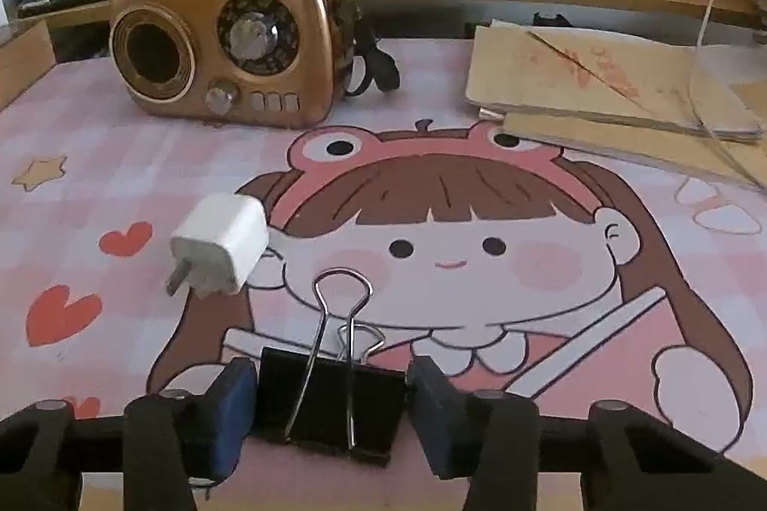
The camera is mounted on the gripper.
**Question:** Viewed in portrait after a clockwise quarter-turn, does the white charger plug lie toward the top or bottom?
**Answer:** Top.

**Question:** Someone says the gold retro radio is nearer to the camera than the black binder clip. Are they right?
**Answer:** No.

**Question:** To set a sponge in the same half of the image as the gold retro radio, should the robot put it in the right or left half?
**Answer:** Left.

**Question:** Which is nearer to bumping into the top border of the picture: the gold retro radio or the black binder clip?
**Answer:** The gold retro radio.

